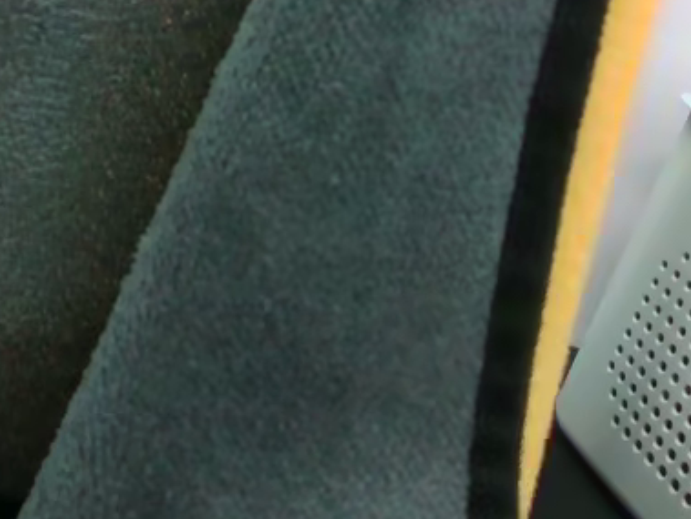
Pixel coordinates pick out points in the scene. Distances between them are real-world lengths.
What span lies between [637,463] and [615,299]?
0.084 metres

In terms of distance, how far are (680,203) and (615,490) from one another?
14.4 cm

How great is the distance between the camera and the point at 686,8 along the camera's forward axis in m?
0.633

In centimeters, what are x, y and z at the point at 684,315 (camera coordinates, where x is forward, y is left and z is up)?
(52.9, -15.8, -2.6)

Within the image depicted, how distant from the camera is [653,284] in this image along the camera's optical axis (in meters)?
0.551

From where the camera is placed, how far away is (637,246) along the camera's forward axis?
0.567 m

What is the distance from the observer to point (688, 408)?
1.706 ft

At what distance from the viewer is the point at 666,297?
1.776 feet

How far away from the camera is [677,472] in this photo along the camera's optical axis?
521 mm

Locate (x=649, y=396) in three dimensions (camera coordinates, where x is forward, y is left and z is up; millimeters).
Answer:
(542, -145, -66)

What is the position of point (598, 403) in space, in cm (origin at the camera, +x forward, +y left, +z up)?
(57.4, -12.9, -7.4)

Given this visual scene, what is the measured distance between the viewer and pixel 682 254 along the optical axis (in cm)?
53.6

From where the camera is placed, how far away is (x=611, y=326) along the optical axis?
575 millimetres

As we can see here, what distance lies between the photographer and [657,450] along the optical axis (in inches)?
21.02
